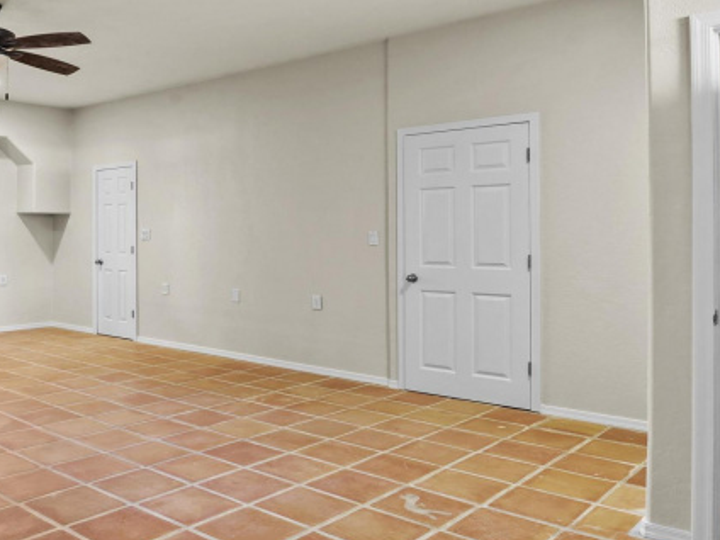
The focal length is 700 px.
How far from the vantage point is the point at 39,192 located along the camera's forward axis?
7.98m

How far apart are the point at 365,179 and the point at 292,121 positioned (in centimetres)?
97

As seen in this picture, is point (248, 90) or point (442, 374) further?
point (248, 90)

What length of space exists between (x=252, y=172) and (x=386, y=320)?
196 cm

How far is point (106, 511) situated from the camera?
295cm

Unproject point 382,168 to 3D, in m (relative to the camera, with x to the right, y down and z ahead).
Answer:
(0.15, -0.81, 5.71)

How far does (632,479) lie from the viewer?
151 inches

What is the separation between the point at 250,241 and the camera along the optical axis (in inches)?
261

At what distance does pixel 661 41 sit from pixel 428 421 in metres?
2.67

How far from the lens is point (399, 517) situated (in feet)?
10.3

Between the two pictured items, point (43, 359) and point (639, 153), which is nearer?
point (639, 153)

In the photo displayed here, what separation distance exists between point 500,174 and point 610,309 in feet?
3.73

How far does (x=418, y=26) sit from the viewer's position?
211 inches

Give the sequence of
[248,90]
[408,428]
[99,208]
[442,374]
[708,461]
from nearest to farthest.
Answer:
[708,461] < [408,428] < [442,374] < [248,90] < [99,208]

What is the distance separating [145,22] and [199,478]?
3330 millimetres

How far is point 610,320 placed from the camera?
4.89 meters

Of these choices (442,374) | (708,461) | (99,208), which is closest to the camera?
(708,461)

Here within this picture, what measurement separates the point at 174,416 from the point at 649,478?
2742 mm

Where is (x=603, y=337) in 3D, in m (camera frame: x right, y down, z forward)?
(1.48, 0.41, 4.91)

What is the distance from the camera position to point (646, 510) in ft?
10.6

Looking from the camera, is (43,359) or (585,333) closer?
(585,333)

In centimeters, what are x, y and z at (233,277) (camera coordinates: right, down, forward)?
(-126, 7, 680)

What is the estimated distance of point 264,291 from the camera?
655 centimetres
